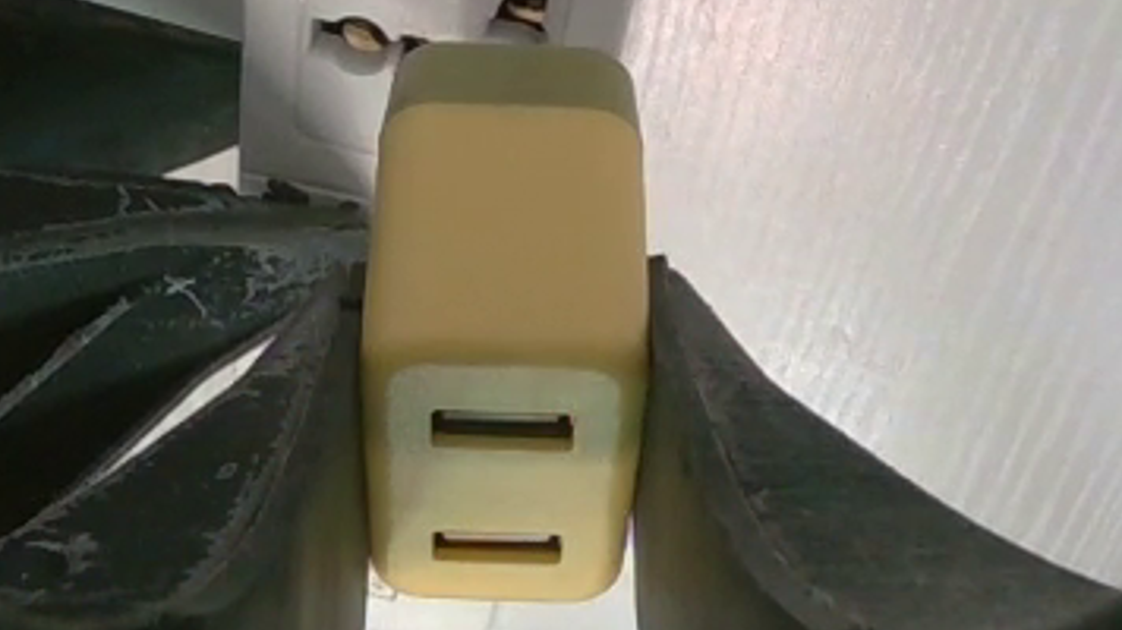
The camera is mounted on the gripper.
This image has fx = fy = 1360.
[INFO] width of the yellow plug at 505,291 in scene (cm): 2.5
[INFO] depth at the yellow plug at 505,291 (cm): 12.1
